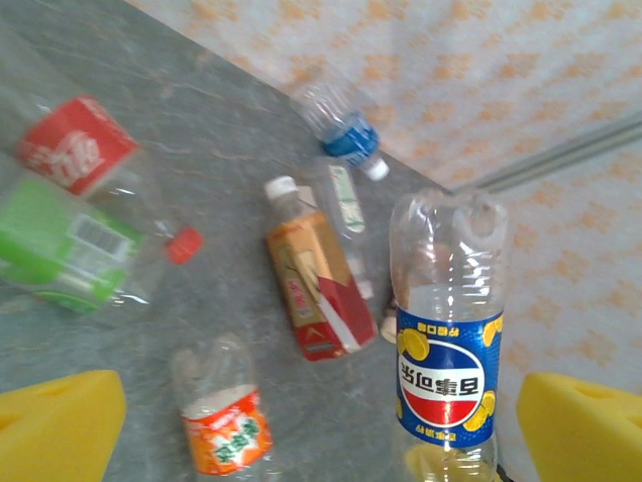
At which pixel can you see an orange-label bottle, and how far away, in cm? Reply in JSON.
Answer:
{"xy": [225, 423], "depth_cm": 26.2}

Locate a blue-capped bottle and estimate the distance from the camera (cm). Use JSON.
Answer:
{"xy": [345, 130], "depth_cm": 49.9}

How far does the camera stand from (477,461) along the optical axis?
22.3cm

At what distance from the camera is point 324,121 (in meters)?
0.499

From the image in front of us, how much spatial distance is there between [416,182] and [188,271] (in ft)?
1.613

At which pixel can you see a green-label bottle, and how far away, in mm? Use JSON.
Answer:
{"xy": [63, 242], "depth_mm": 222}

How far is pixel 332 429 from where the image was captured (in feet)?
1.310

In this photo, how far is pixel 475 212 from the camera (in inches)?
8.03

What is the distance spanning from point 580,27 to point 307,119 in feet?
1.149

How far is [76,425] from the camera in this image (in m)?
0.076

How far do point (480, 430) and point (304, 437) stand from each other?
0.202 m

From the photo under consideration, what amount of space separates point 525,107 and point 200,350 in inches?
23.62

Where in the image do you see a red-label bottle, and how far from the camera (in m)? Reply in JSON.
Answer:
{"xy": [73, 146], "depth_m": 0.242}

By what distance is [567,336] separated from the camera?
67.8cm

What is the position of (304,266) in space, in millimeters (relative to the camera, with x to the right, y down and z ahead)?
(-15, 23, 368)

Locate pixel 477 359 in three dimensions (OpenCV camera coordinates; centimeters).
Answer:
(8.1, 6.1, 20.6)

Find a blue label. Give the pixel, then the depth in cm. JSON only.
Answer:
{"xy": [447, 343], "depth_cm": 20.5}

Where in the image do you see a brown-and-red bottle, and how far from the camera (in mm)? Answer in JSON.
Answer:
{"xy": [315, 287], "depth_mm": 365}

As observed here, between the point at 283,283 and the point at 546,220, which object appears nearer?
the point at 283,283

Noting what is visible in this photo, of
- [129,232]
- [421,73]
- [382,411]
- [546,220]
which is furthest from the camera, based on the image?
[546,220]

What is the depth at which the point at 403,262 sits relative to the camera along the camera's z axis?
0.706ft

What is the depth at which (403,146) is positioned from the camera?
68.7cm

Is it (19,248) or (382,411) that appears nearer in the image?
(19,248)
